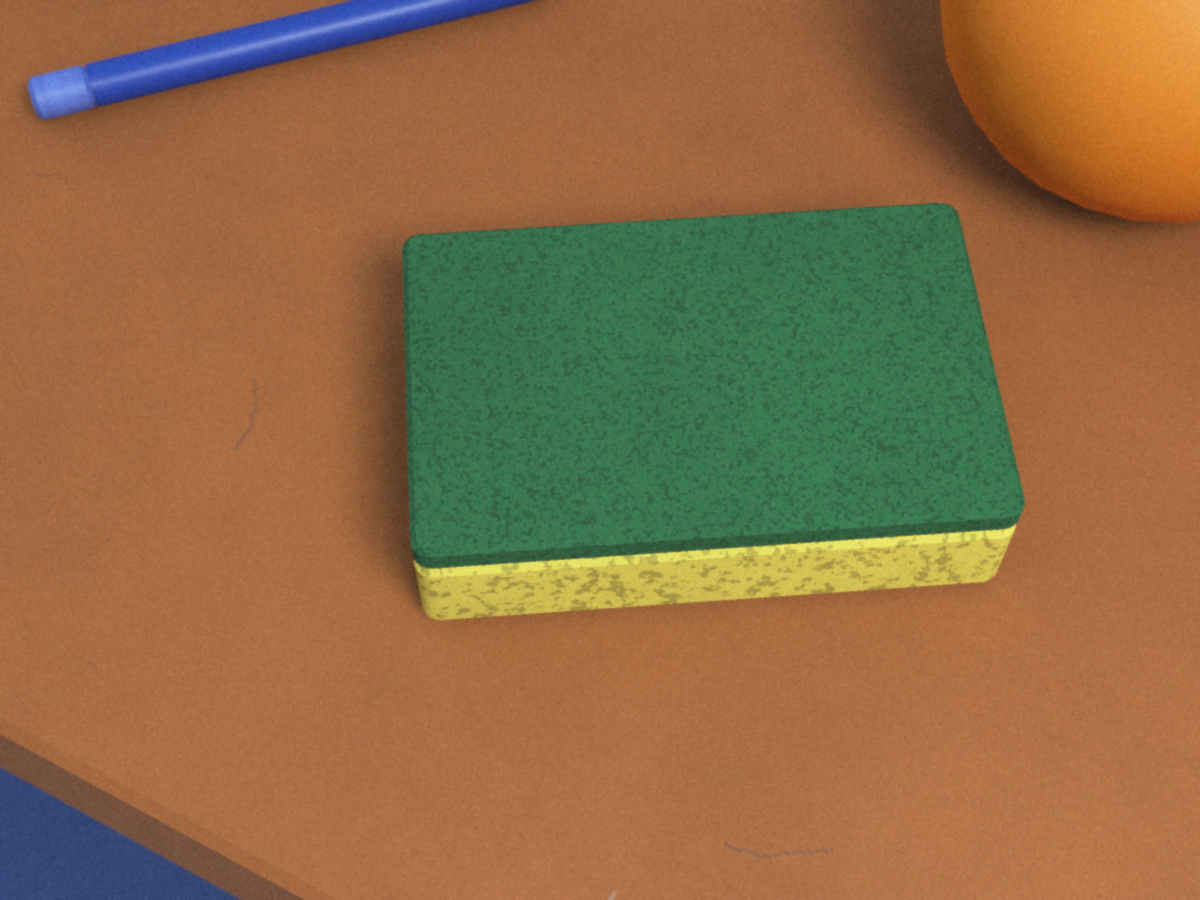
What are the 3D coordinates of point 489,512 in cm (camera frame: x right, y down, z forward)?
(-1.7, 1.0, 27.9)

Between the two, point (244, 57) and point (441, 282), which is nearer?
point (441, 282)

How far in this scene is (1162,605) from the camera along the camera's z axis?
299 millimetres

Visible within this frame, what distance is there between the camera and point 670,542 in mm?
278

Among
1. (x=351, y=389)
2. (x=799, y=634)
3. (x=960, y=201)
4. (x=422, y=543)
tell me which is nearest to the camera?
(x=422, y=543)

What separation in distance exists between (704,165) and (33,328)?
0.429 ft

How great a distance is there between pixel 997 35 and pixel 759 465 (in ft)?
0.284

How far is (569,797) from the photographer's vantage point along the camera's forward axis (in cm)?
28.2

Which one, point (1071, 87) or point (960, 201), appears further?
point (960, 201)

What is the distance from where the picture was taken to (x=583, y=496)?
0.281m

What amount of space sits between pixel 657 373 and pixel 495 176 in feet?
0.243

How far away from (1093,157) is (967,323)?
3.7 centimetres

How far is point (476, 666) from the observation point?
293 mm

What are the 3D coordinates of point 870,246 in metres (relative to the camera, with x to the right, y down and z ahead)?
(0.047, -0.035, 0.306)

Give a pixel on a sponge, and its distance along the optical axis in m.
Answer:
[701,411], 0.289 m

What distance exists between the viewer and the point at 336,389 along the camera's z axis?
321 mm

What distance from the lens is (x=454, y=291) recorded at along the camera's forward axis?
0.301m

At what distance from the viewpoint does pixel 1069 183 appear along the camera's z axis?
315 mm
